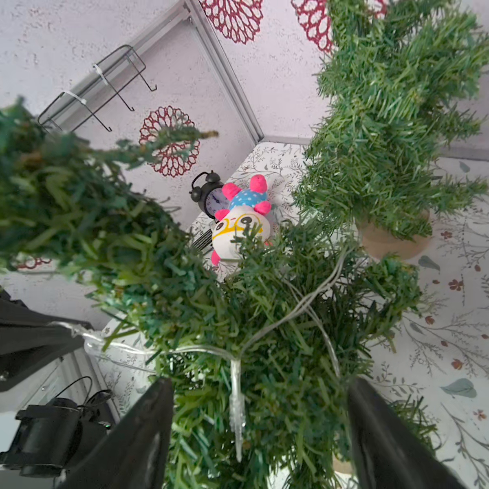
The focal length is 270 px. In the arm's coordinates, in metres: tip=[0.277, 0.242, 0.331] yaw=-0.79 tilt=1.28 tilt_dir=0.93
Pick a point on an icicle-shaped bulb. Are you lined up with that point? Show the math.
Icicle-shaped bulb: at (237, 406)
Spot straight below the gripper: (305, 424)
Error right in the picture ~ -0.025 m
Error up in the picture ~ 0.006 m
Picture right, in the arm's axes = (cos(yaw), sin(yaw)) = (cos(-0.79), sin(-0.79)) = (0.704, -0.710)
Picture up, in the arm's axes = (-sin(yaw), cos(yaw)) = (0.710, 0.704)
Move = error right * picture right + error up * picture up = -0.025 * (0.704, -0.710) + 0.006 * (0.710, 0.704) = (-0.013, 0.022) m
Goal = tip + move = (0.277, 0.242) + (-0.013, 0.022) = (0.264, 0.264) m
Distance to move = sqrt((-0.013)**2 + 0.022**2) = 0.026 m
Lined up (within 0.02 m)? 0.026 >= 0.02, so no
